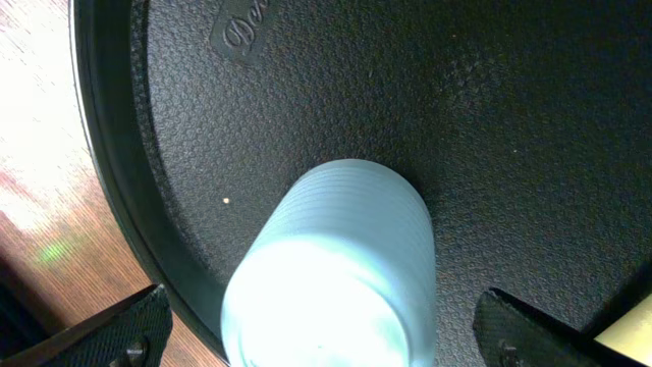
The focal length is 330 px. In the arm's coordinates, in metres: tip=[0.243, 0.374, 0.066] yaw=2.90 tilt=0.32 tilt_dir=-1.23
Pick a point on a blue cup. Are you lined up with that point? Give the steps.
Blue cup: at (336, 275)
Where the gripper would land: (322, 303)
Offset right in the image ≈ 0.005 m
Offset up in the image ≈ 0.016 m
Image right, in the arm's axes = (cos(yaw), sin(yaw)) = (cos(2.90), sin(2.90)) = (-0.971, 0.239)
Image up, in the arm's axes = (-sin(yaw), cos(yaw)) = (-0.239, -0.971)
Move = offset right × image right + offset up × image up = 0.005 × (-0.971, 0.239) + 0.016 × (-0.239, -0.971) = (-0.009, -0.014) m
New position = tip + move = (0.243, 0.374) + (-0.009, -0.014) = (0.234, 0.360) m
Length of the move = √((-0.009)² + (-0.014)²) = 0.017 m
Lined up (within 0.02 m)? 0.017 < 0.02, so yes
